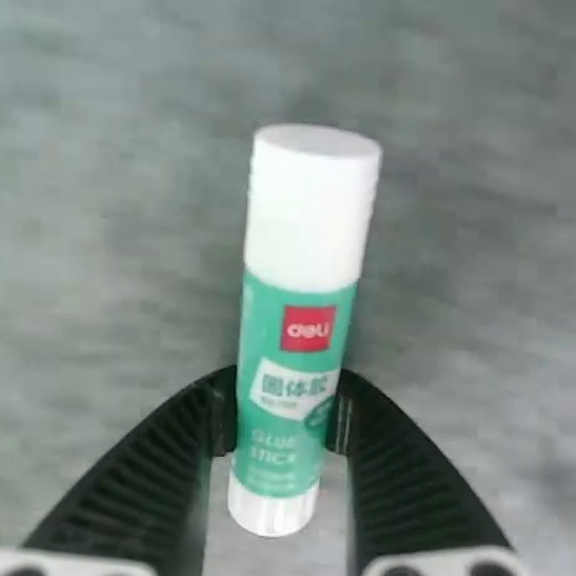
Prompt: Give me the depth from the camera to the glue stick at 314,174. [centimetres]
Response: about 8.3 centimetres

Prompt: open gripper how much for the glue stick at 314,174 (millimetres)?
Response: about 20 millimetres

